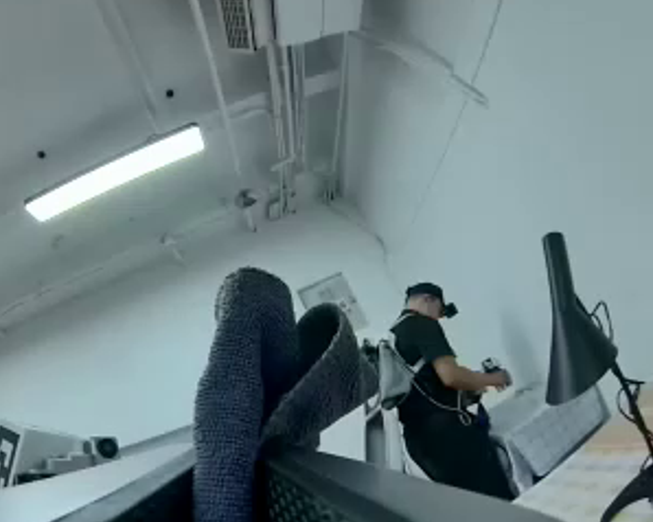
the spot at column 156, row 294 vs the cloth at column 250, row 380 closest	The cloth at column 250, row 380
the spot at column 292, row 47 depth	2.00 metres
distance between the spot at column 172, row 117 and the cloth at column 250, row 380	2.66 metres
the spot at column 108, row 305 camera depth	2.77 metres
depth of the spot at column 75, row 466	0.16 metres
